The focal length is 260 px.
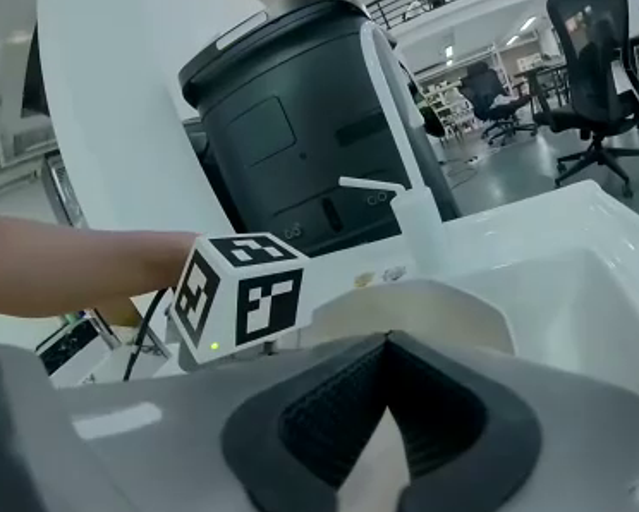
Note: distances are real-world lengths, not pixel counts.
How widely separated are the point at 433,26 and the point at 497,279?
19.284 feet

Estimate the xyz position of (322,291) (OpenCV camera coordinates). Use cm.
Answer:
(0.4, 5.7, 43.4)

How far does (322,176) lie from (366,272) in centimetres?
27.1

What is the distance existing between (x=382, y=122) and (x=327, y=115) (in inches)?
4.78

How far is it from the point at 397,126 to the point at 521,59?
6.363 metres

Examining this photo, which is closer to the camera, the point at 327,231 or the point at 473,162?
the point at 327,231

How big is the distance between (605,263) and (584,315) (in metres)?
0.059

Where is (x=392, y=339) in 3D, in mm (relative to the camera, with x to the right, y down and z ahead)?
(27, 34, 99)

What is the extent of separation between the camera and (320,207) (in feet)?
1.978

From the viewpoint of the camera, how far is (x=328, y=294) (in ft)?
1.369

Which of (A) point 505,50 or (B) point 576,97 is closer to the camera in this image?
(B) point 576,97

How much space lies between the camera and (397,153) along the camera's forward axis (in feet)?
1.694

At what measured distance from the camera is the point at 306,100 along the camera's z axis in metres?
0.505

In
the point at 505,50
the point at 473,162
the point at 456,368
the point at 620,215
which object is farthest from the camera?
the point at 505,50

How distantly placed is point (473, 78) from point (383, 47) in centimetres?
341.4

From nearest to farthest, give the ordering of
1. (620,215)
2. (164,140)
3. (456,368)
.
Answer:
(456,368), (620,215), (164,140)

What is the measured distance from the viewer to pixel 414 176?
11.18 inches

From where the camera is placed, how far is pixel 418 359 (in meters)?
0.083

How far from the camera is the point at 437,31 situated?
11.609 ft

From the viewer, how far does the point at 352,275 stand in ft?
1.373

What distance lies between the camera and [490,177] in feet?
6.022

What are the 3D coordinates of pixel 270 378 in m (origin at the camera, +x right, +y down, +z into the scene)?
(-0.016, 0.038, 0.081)

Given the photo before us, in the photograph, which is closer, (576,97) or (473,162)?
(576,97)
